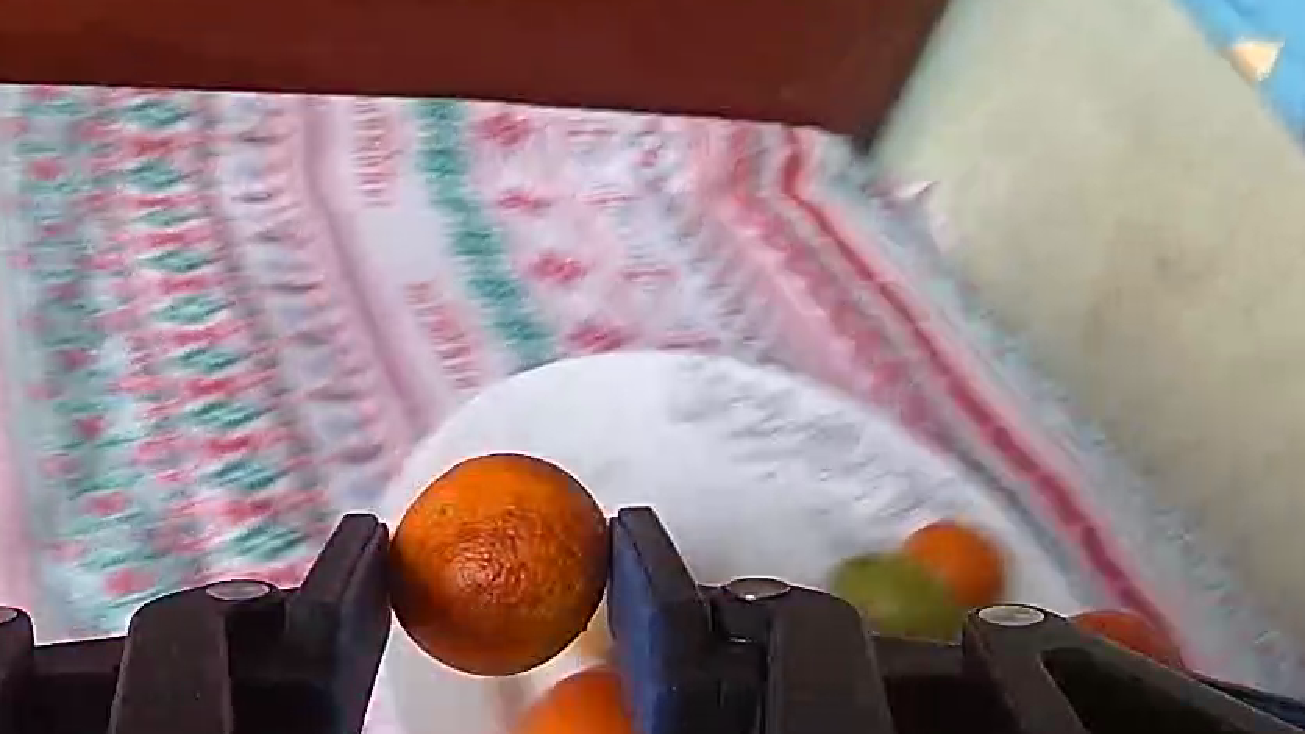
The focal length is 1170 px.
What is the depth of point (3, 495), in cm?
23.0
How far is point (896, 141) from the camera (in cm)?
49.8
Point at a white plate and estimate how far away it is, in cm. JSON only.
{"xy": [770, 475], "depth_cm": 31.0}
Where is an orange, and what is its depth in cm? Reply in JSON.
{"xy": [501, 559], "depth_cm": 13.6}
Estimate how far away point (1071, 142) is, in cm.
42.0
